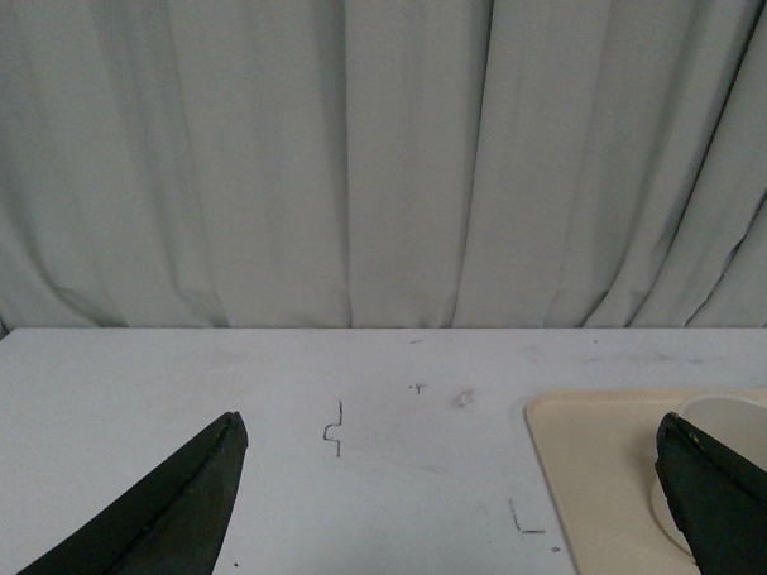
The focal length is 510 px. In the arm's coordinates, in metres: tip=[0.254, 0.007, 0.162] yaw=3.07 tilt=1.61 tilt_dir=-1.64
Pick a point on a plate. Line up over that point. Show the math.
Plate: at (598, 469)
Spot straight below the gripper: below the picture
Error right in the picture ~ 0.171 m
Error up in the picture ~ 0.232 m
Picture right, in the arm's axes = (cos(yaw), sin(yaw)) = (cos(3.07), sin(3.07)) = (-0.997, 0.072)
Picture up, in the arm's axes = (-sin(yaw), cos(yaw)) = (-0.072, -0.997)
Move = error right * picture right + error up * picture up = 0.171 * (-0.997, 0.072) + 0.232 * (-0.072, -0.997) = (-0.187, -0.219) m
New position = tip + move = (0.254, 0.007) + (-0.187, -0.219) = (0.067, -0.212) m
Distance to move = sqrt((-0.187)**2 + (-0.219)**2) = 0.288 m
Lined up to begin with (within 0.02 m)? 0.288 >= 0.02, so no
